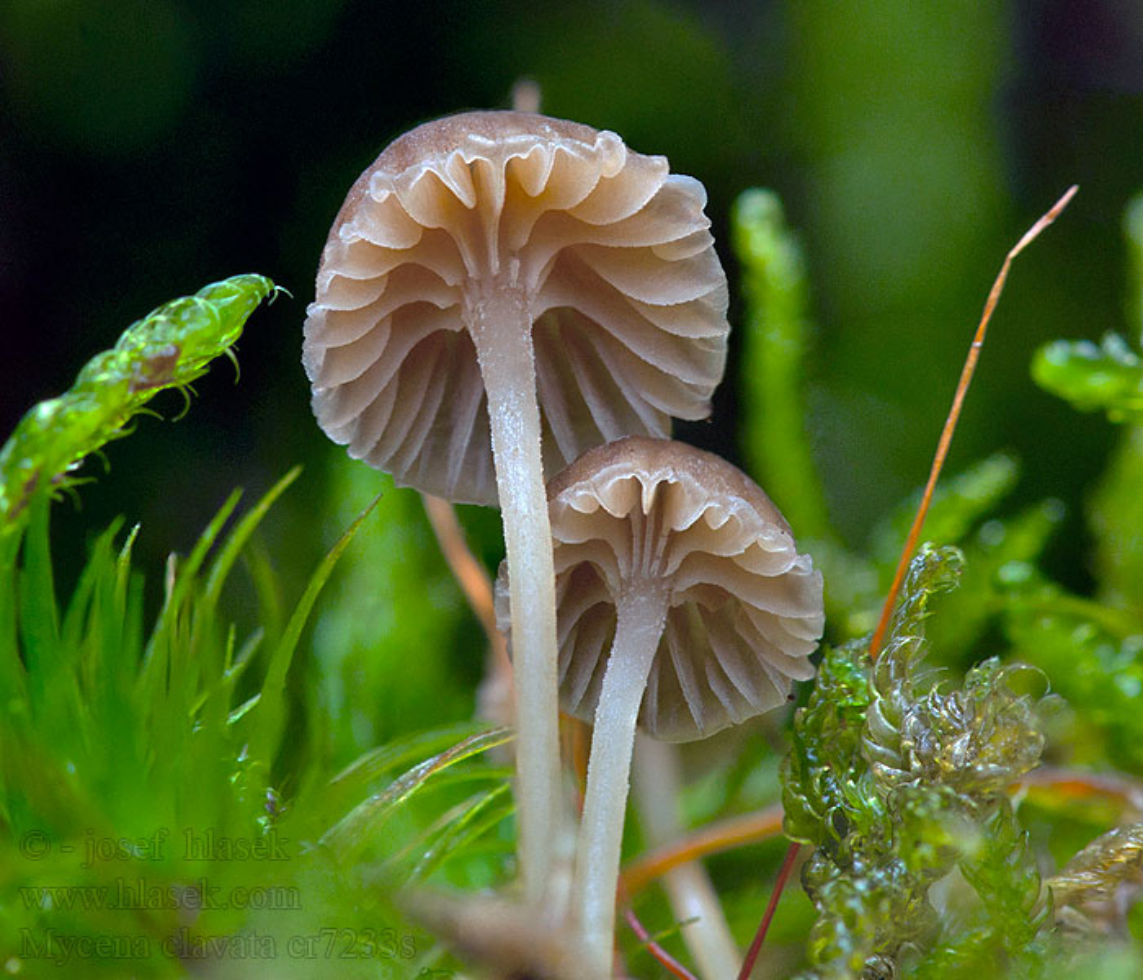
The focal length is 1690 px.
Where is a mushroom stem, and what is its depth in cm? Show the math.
Location: (523, 572)
Endpoints: (508, 288), (542, 895)
Span in the image = √((542 − 508)² + (895 − 288)²) = 608 px
Real span ≈ 1.5 cm
Distance = focal length × real span / span in the image = 1690 × 1.5 / 608 = 4.2 cm
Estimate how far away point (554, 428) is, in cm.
5.0
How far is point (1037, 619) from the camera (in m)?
0.055
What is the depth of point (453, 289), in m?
0.046
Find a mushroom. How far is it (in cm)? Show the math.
Location: (511, 348)
Endpoints: (511, 113), (531, 897)
Span in the image = √((531 − 511)² + (897 − 113)²) = 784 px
Real span ≈ 2.1 cm
Distance = focal length × real span / span in the image = 1690 × 2.1 / 784 = 4.5 cm
